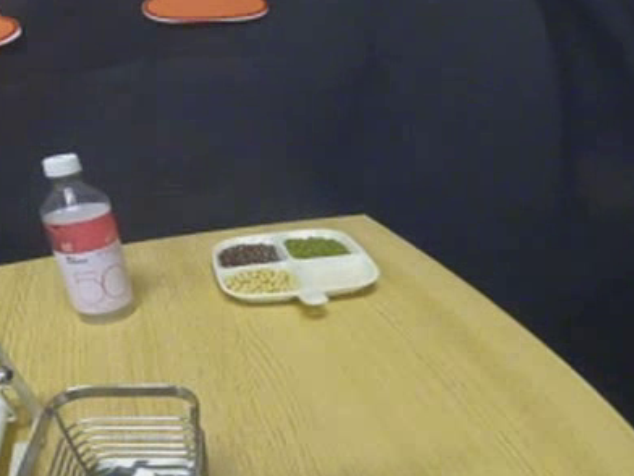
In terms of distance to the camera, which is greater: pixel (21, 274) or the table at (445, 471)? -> The more distant is pixel (21, 274).
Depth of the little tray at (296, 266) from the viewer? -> Close to 498 mm.
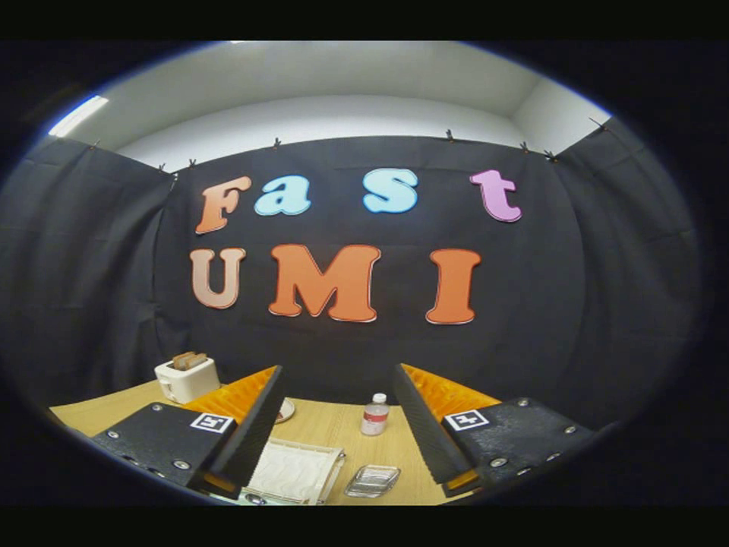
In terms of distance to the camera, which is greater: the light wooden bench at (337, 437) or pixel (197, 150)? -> The more distant is pixel (197, 150).
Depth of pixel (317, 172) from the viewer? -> Close to 626 mm.
